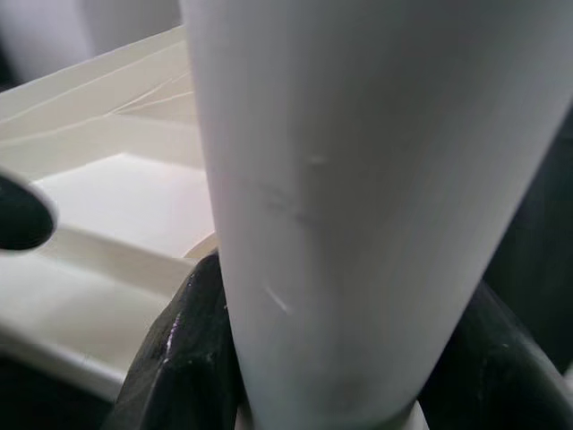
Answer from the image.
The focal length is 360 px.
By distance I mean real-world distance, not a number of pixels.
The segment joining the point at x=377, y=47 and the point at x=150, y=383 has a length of 0.056 meters.
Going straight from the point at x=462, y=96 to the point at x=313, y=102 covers 0.018 meters.
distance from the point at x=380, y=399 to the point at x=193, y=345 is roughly 0.031 meters
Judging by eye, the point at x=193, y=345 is 0.057 meters from the camera.
